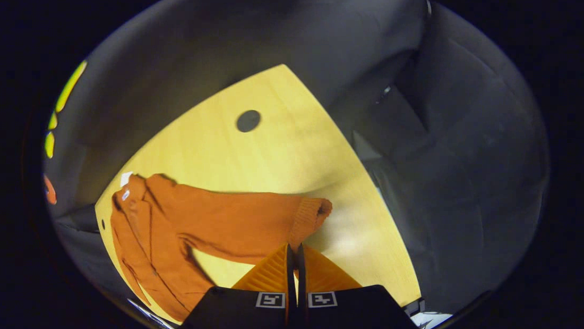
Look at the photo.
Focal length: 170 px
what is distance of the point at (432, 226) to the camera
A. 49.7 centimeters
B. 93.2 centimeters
A
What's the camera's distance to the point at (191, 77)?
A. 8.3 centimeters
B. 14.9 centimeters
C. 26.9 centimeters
C
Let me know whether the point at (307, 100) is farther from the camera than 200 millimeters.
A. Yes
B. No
A
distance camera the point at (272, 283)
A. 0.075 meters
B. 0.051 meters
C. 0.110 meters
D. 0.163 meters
A
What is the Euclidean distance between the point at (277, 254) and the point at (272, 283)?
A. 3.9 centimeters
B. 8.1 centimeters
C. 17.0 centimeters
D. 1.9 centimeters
A
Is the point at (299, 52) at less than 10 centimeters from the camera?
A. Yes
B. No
B
